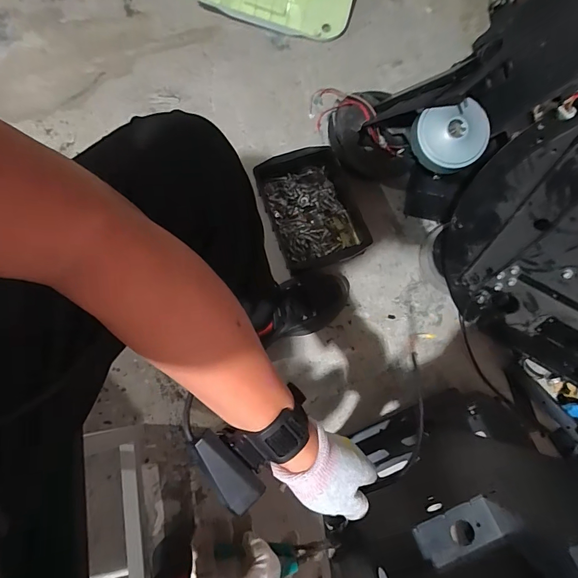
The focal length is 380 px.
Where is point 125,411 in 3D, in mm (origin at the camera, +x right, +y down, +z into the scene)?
(-304, 229, 706)

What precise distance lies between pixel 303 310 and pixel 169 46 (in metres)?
0.78

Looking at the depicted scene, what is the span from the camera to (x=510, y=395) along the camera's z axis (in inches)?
28.66

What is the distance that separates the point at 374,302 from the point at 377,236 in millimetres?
145

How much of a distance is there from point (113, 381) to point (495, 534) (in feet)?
2.12

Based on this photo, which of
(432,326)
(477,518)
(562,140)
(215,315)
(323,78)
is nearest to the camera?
(215,315)

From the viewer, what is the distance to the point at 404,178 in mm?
837

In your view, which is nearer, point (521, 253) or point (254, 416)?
point (254, 416)

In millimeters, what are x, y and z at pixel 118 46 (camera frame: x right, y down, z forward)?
(-422, -600, 938)

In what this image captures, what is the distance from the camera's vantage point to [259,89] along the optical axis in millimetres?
930

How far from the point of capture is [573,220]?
0.53m

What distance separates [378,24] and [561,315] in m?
0.85

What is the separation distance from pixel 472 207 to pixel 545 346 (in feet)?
0.98

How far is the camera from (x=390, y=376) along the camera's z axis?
2.412 ft

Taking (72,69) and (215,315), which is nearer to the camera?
(215,315)

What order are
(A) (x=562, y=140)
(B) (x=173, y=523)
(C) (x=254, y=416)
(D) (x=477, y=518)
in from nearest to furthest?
(C) (x=254, y=416) → (D) (x=477, y=518) → (A) (x=562, y=140) → (B) (x=173, y=523)

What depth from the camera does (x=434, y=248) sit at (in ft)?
2.44

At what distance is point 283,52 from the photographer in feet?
3.19

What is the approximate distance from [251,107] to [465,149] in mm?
511

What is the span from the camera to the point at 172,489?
67.9cm

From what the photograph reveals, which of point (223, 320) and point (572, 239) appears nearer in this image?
point (223, 320)

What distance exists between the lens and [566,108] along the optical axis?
50.2 centimetres

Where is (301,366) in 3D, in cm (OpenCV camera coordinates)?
(2.4, 15.1, 74.0)
